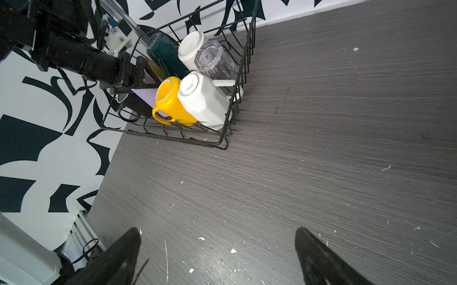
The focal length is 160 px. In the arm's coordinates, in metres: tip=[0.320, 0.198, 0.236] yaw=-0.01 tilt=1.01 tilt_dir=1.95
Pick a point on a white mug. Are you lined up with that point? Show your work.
White mug: at (203, 100)
Going straight down, the gripper lands at: (291, 227)
Error right in the image ≈ -0.090 m
Error up in the image ≈ 0.192 m
Image right, in the arm's axes = (cos(yaw), sin(yaw)) = (cos(-0.01), sin(-0.01)) = (1.000, -0.010)
Image up, in the arm's axes = (-sin(yaw), cos(yaw)) = (0.010, 1.000)
Move = error right · image right + error up · image up = -0.090 · (1.000, -0.010) + 0.192 · (0.010, 1.000) = (-0.088, 0.193) m
Goal = tip + move = (0.320, 0.198) + (-0.088, 0.193) = (0.232, 0.391) m
Length of the move = √((-0.088)² + 0.193²) = 0.212 m
Lined up (within 0.02 m)? 0.212 ≥ 0.02, so no
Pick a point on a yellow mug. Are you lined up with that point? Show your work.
Yellow mug: at (169, 104)
Going straight down, the gripper lands at: (291, 227)
Error right in the image ≈ -0.183 m
Error up in the image ≈ 0.221 m
Image right, in the arm's axes = (cos(yaw), sin(yaw)) = (cos(-0.01), sin(-0.01)) = (1.000, -0.010)
Image up, in the arm's axes = (-sin(yaw), cos(yaw)) = (0.010, 1.000)
Move = error right · image right + error up · image up = -0.183 · (1.000, -0.010) + 0.221 · (0.010, 1.000) = (-0.181, 0.223) m
Goal = tip + move = (0.320, 0.198) + (-0.181, 0.223) = (0.139, 0.421) m
Length of the move = √((-0.181)² + 0.223²) = 0.287 m
Lined up (within 0.02 m)? 0.287 ≥ 0.02, so no
